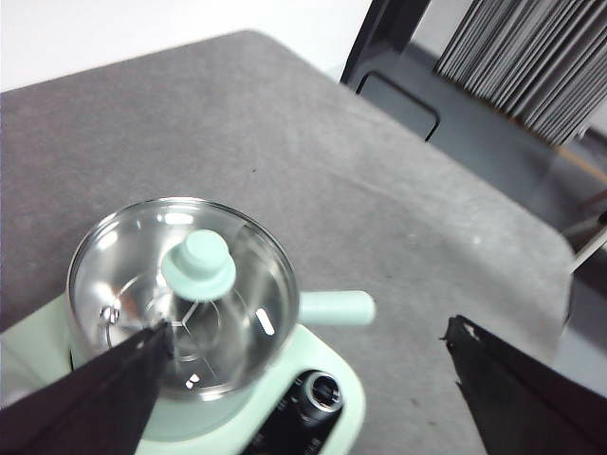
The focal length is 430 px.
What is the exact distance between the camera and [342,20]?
1300mm

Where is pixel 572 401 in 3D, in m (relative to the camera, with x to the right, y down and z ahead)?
(0.047, 0.031, 0.077)

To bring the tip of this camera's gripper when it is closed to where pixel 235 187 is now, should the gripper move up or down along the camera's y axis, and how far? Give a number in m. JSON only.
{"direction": "up", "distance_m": 0.085}

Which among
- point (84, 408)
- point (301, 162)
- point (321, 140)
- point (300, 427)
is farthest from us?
point (321, 140)

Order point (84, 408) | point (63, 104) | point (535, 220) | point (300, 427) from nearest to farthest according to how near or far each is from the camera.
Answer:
point (84, 408), point (300, 427), point (63, 104), point (535, 220)

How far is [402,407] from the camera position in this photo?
463 mm

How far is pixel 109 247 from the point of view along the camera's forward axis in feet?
0.990

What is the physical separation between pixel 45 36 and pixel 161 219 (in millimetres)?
390

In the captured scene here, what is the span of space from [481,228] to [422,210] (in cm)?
11.2

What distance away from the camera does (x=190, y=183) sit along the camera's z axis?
56.2cm

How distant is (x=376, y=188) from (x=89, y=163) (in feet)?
1.359

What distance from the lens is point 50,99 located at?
567 mm

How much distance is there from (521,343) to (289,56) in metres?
0.677

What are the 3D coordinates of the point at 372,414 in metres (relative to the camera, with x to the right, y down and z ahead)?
(0.063, 0.193, 0.445)

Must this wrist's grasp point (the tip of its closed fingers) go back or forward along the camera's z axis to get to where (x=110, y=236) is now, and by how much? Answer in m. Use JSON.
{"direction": "forward", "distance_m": 0.182}

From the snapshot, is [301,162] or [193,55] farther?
[193,55]

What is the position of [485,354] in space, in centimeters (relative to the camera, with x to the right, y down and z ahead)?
(3.9, 2.8, 9.8)

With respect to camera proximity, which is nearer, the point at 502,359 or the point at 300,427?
the point at 502,359

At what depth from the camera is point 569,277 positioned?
730mm

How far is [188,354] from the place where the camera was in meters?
0.280

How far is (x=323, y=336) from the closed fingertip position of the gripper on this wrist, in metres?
0.376

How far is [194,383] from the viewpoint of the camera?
0.267 meters

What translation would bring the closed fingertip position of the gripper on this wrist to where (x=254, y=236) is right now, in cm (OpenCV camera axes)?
(-4.7, -2.3, 23.0)

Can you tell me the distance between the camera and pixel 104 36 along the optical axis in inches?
24.60

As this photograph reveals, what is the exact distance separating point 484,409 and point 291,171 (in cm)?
57.0

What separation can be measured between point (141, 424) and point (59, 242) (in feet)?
1.326

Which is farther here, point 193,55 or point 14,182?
point 193,55
